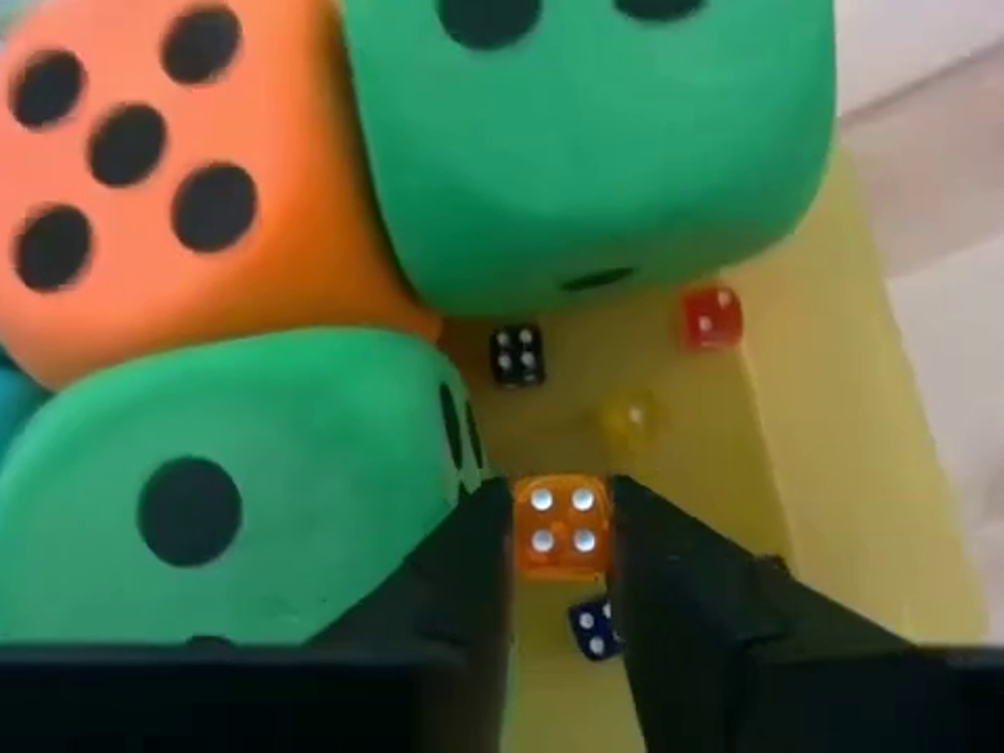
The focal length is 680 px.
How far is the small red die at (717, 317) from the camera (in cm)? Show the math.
True size: about 1.6 cm
Edge pixels: (680, 317), (741, 317)
Size in pixels = 741 - 680 = 61 px
Depth = focal length * true size / size in pixels = 680 * 1.6 / 61 = 17.8 cm
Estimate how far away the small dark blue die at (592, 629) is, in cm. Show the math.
True size: about 1.5 cm
Edge pixels: (586, 601), (600, 660)
Size in pixels = sqrt((600 - 586)^2 + (660 - 601)^2) = 61 px
Depth = focal length * true size / size in pixels = 680 * 1.5 / 61 = 16.7 cm
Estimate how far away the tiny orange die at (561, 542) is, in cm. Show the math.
True size: about 1.6 cm
Edge pixels: (561, 473), (561, 580)
Size in pixels = 580 - 473 = 107 px
Depth = focal length * true size / size in pixels = 680 * 1.6 / 107 = 10.2 cm
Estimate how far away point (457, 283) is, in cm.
13.1
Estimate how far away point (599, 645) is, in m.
0.169
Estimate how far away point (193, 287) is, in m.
0.117
